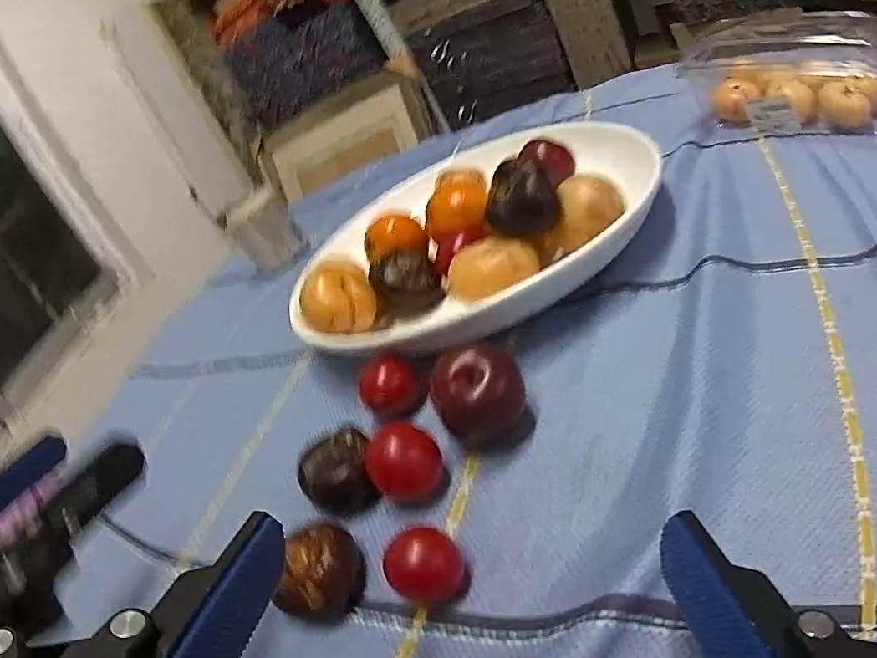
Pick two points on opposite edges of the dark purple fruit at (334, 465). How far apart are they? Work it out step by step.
Physical span ≈ 3.9 cm
Opposite edges: (327, 434), (347, 517)
Span in pixels = √((347 - 327)² + (517 - 434)²) = 85 px
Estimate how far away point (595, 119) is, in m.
0.46
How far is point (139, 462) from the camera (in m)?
0.15
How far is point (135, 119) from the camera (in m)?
1.17
